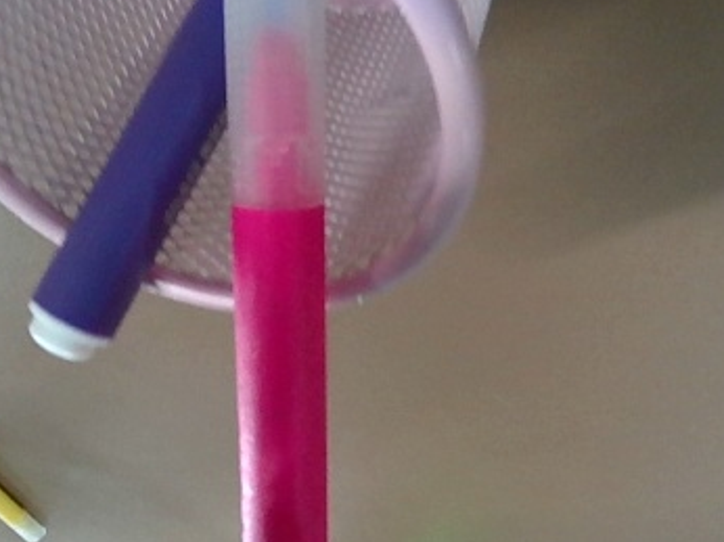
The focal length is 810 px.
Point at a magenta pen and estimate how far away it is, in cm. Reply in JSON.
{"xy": [281, 398], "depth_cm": 12.5}
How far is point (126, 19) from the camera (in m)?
0.160
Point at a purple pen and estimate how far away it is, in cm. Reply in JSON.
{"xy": [166, 147], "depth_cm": 13.3}
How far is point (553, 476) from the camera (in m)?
0.370
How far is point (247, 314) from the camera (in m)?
0.123
